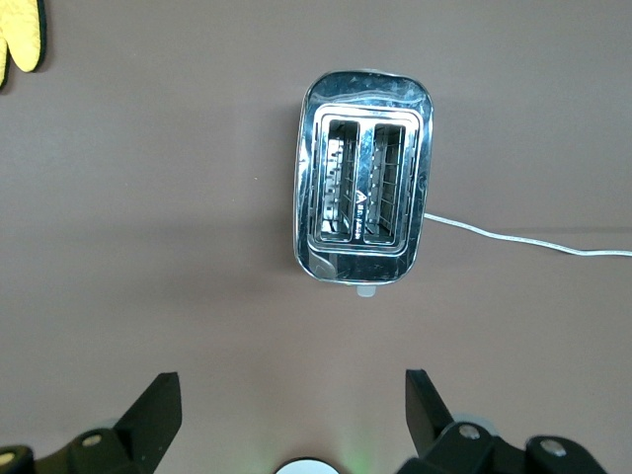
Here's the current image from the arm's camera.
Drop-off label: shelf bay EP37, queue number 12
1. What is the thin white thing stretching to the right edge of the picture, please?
A power cord
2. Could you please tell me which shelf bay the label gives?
EP37
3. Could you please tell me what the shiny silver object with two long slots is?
It is a toaster.
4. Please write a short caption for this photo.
Overhead view of a kitchen appliance near a gripper
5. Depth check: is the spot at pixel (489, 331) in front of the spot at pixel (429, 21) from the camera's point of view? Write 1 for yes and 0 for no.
0
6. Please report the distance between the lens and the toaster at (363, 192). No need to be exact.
It's 443 millimeters away.
